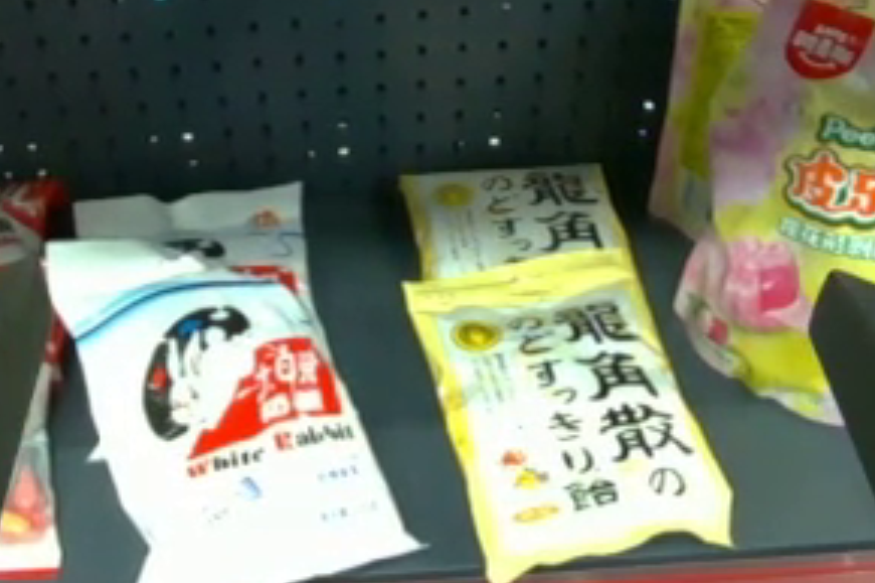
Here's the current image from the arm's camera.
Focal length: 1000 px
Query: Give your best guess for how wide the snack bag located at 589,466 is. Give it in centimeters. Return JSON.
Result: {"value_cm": 11.6}
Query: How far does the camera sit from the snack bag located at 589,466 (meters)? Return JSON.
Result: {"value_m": 0.467}
